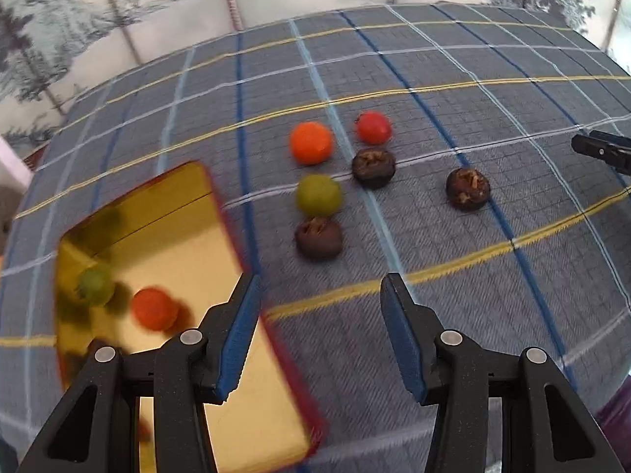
Input: So how far away from us is the green fruit near x=95, y=284 in this picture? Answer in centimeters. Tell me briefly.
Output: Roughly 20.2 cm from the viewpoint.
Input: So how far away from us is the orange-red fruit near x=154, y=308 in this picture? Answer in centimeters. Tell me briefly.
Output: Roughly 18.8 cm from the viewpoint.
Input: So how far away from us is the grey plaid cloth in this picture? Answer in centimeters. Tell me briefly.
Output: Roughly 35.1 cm from the viewpoint.
Input: So how far away from us is the red fruit near x=373, y=127 in this picture? Answer in centimeters. Tell me briefly.
Output: Roughly 27.5 cm from the viewpoint.
Input: So how far away from us is the orange fruit near x=311, y=142 in this picture? Answer in centimeters. Tell me briefly.
Output: Roughly 26.6 cm from the viewpoint.
Input: What's the minimum gripper opening that fits around the orange fruit near x=311, y=142? Answer in centimeters. Tell me briefly.
Output: It measures about 4.2 cm.
